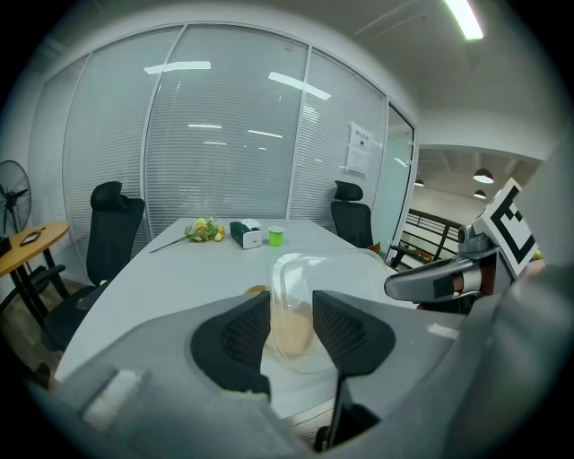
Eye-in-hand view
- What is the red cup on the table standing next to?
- The cup is actually green, and it stands next to a tissue box.
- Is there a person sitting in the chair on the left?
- No, it's empty.
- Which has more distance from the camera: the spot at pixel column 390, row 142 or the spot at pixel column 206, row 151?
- the spot at pixel column 390, row 142
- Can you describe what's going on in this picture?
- A gripper with dark fingers is held over a white table in an office-like room, with a clear plastic item close to its jaws. Flowers, a tissue box and a green cup sit farther back on the table. Behind them are dark chairs and glass partitions with blinds.
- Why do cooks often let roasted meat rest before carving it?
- Resting helps the meat hold on to more of its juices when it is cut.
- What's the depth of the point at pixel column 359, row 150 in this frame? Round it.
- 117 centimetres
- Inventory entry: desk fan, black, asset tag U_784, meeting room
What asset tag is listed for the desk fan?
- The asset tag listed for the desk fan is U_784.
